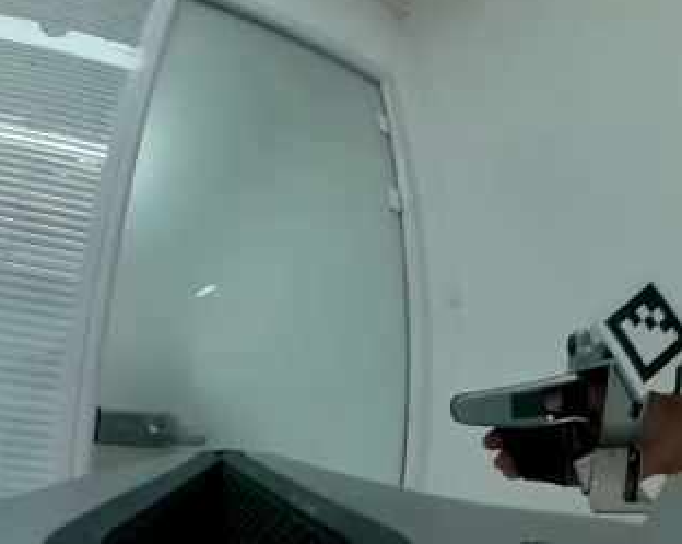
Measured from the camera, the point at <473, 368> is 103.2 centimetres away.
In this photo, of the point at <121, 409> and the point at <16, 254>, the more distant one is the point at <121, 409>.
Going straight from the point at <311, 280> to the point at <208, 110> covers 50.5 centimetres.
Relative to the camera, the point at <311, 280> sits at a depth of 83.4 centimetres.
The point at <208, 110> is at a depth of 74.6 centimetres.
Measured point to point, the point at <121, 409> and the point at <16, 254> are 35.1 centimetres apart.
